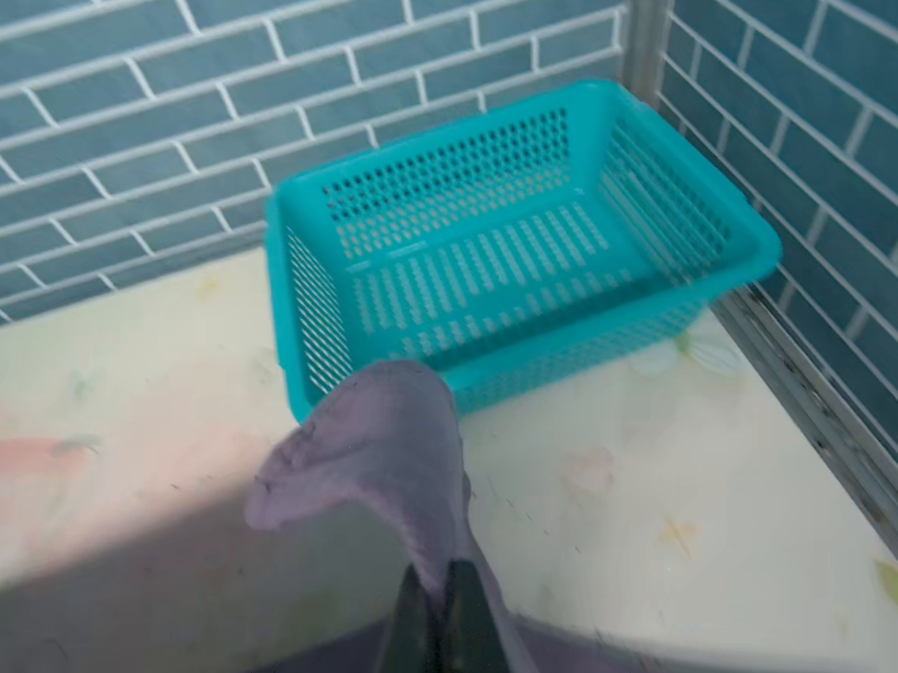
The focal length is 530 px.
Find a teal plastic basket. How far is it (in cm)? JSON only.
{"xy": [530, 240], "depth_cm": 55.0}
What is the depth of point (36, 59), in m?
0.462
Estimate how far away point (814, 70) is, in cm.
38.7
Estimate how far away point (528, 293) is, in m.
0.509
